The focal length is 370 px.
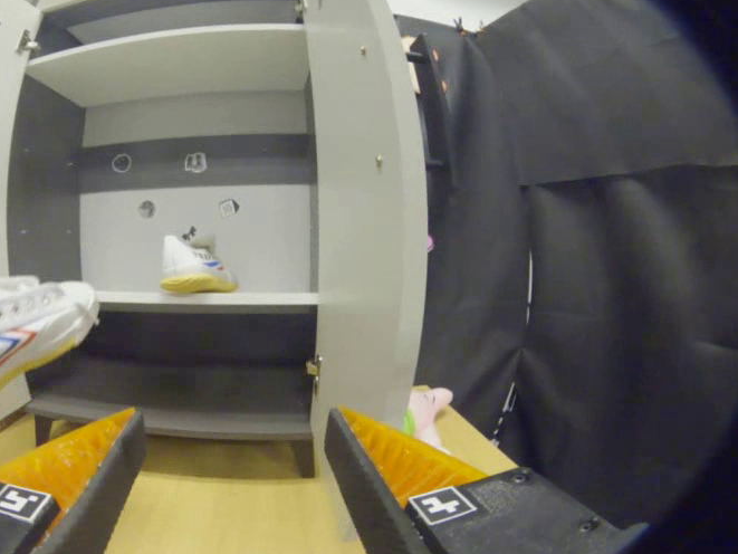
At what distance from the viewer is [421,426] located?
0.653 m

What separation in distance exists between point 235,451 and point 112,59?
0.798 metres

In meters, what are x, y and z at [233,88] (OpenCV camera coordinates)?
(-0.239, -0.444, 0.604)

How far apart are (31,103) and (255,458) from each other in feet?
2.638

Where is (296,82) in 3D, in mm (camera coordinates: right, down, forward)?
(-107, -438, 607)

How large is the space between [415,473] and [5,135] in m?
0.627

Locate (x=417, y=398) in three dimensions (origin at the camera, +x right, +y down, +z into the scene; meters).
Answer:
(0.116, 0.276, 0.706)

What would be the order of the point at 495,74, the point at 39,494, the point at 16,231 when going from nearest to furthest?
the point at 39,494
the point at 16,231
the point at 495,74

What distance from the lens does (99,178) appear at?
1.832 ft

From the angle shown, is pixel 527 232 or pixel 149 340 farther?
pixel 527 232

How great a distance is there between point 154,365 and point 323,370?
0.386m

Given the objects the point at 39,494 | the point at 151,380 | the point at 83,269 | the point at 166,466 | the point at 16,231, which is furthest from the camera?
the point at 83,269

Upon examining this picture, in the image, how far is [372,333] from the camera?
25.0cm

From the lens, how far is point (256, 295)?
0.417 meters

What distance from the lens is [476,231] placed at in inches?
42.03

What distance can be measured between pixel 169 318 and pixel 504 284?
971mm

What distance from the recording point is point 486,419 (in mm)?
1173

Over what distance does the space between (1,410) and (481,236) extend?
1.222m

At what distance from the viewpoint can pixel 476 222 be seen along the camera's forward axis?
106.6 centimetres

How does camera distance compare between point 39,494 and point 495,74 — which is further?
point 495,74

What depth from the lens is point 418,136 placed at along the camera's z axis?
194 millimetres

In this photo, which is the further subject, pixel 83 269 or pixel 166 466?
pixel 83 269

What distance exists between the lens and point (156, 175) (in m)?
0.596
